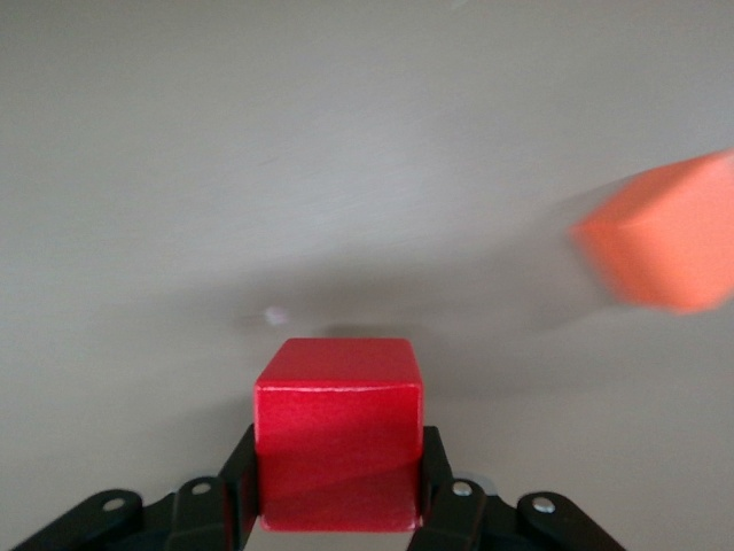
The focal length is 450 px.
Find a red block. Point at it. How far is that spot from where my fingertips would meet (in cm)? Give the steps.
Where the fingertips would meet: at (342, 448), depth: about 16.4 cm
Red block: at (337, 401), depth: about 13.4 cm
Forward = object depth - fingertip depth = 13.4 - 16.4 = -3.0 cm
Right of the fingertips: about 0.0 cm
Down from the fingertips: about -2.6 cm
Straight-line distance = sqrt(forward^2 + right^2 + down^2) = sqrt((-3.0)^2 + 0.0^2 + (-2.6)^2) = 4.0 cm
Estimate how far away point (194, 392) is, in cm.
23.3
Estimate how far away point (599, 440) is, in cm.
24.5
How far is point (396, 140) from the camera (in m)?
0.228
